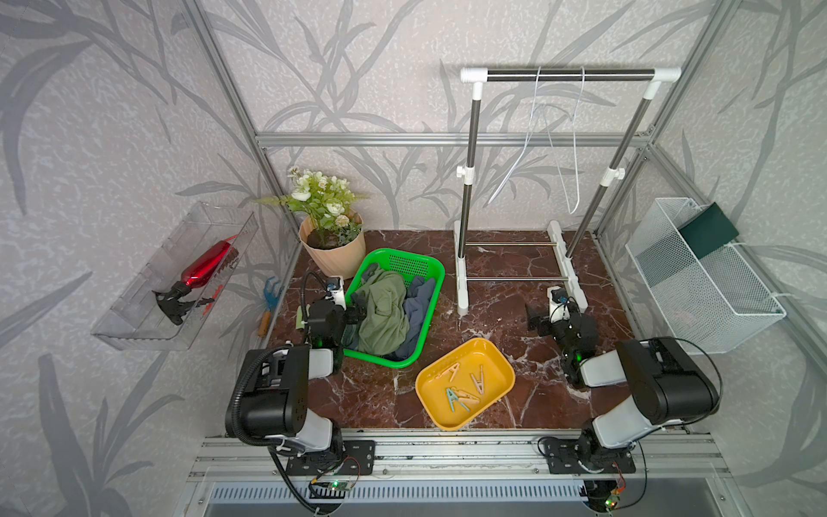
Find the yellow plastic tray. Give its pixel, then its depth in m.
(466, 378), 0.864 m
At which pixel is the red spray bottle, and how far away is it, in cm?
(210, 263), 68.1 cm
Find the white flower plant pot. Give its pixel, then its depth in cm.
(331, 227), 99.5 cm
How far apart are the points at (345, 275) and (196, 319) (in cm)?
46.2
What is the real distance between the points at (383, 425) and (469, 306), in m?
0.408
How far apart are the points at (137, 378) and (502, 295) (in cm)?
91.7
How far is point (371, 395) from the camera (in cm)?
84.7
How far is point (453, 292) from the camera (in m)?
1.053
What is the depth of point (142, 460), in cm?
62.1
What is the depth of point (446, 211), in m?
1.206
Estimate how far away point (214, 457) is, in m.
0.760
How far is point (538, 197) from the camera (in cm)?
116.0
